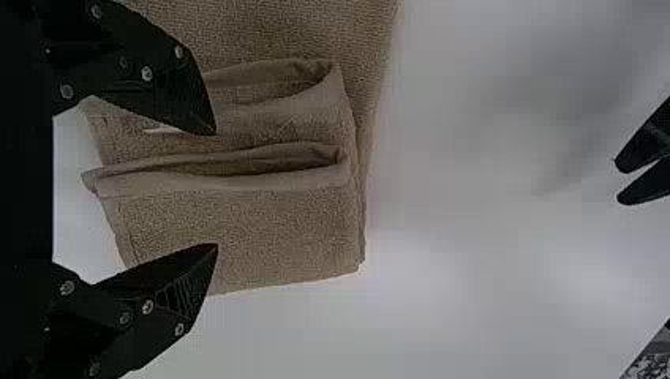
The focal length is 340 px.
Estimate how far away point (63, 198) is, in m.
0.242
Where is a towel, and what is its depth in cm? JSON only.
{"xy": [250, 190], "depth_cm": 25.0}
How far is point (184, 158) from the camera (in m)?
0.248
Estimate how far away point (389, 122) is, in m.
0.275
